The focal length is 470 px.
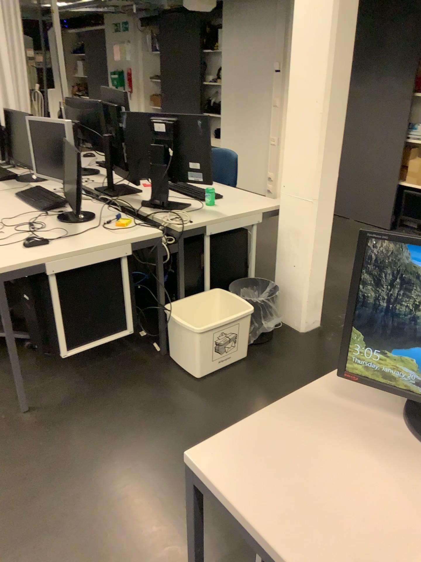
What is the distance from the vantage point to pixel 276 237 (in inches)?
111

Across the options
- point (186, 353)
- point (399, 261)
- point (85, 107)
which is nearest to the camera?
point (399, 261)

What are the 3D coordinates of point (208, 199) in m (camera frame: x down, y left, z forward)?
(-0.46, 0.01, 2.84)

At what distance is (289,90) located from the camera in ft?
8.06

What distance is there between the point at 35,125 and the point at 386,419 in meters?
2.57

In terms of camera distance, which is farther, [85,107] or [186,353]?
[85,107]

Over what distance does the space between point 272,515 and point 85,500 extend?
1.12 meters

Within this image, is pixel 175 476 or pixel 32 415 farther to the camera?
pixel 32 415

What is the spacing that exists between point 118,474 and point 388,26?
423 centimetres

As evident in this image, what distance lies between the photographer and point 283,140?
8.54ft

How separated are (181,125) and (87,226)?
77cm

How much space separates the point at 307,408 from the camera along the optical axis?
1.12 m

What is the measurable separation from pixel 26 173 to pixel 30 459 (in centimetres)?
215

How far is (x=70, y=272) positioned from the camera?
2.17 metres

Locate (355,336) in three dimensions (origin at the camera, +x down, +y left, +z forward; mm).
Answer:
(140, -334, 1073)

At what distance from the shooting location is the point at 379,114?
174 inches

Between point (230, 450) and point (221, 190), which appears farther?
point (221, 190)

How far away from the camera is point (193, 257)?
102 inches

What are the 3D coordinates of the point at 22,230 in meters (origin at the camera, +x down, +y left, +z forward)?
(-0.22, 0.94, 2.34)

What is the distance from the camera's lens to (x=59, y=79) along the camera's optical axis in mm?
4578

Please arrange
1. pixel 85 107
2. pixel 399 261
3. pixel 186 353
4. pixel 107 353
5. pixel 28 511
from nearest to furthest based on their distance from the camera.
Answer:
pixel 399 261, pixel 28 511, pixel 186 353, pixel 107 353, pixel 85 107

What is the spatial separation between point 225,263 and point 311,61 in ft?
3.83

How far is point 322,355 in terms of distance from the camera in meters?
2.63
